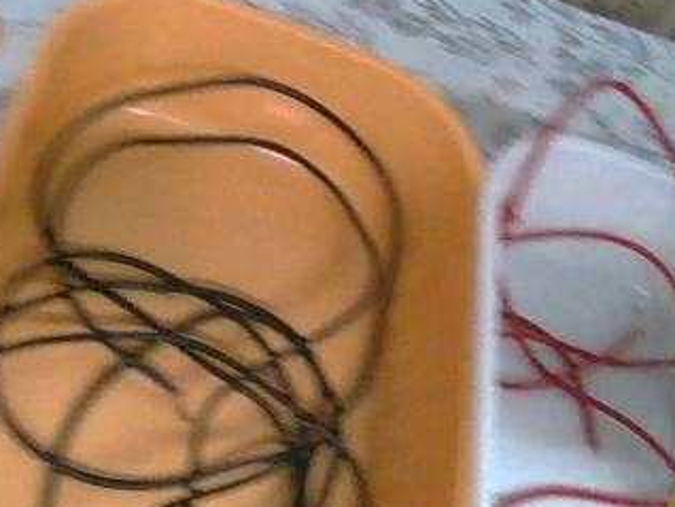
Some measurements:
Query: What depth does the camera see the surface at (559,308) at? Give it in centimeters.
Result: 37.4 cm
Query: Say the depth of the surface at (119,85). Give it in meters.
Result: 0.293 m
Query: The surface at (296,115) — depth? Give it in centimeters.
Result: 32.2 cm
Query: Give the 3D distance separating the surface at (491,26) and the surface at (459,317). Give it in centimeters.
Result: 22.1 cm
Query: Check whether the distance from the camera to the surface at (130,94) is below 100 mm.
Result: No
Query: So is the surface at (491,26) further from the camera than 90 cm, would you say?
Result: No
